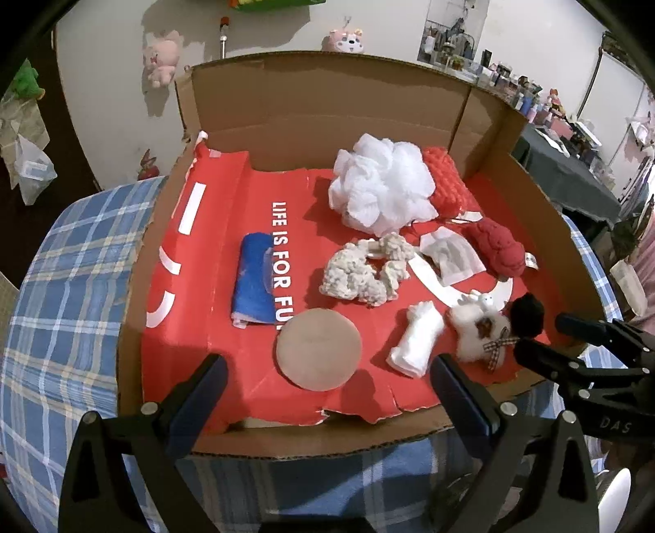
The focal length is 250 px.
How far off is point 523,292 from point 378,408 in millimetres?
199

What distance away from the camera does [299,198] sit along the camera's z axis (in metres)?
0.237

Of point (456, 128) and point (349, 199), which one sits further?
point (456, 128)

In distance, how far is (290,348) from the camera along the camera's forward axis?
0.152 meters

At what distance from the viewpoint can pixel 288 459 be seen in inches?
3.70

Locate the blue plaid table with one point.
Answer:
[62, 287]

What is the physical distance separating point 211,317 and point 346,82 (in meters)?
0.231

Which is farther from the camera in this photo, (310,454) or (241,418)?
(241,418)

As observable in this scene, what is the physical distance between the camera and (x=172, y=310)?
0.471ft

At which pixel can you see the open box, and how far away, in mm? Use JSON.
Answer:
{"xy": [319, 123], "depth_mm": 215}

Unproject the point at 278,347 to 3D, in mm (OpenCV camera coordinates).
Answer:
(-31, 39, 153)

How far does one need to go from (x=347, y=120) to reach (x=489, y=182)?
20.4cm

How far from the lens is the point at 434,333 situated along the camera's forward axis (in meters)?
0.156

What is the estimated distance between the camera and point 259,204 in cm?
22.7

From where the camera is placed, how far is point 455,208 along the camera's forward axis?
219 mm

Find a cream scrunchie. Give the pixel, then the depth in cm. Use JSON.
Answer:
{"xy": [364, 274], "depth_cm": 15.4}

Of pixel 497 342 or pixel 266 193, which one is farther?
pixel 266 193

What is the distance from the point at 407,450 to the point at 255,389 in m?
0.104

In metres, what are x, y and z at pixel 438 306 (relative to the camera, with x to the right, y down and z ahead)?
(0.088, 0.017, 0.187)

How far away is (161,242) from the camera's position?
0.460 feet

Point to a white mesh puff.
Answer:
(381, 188)
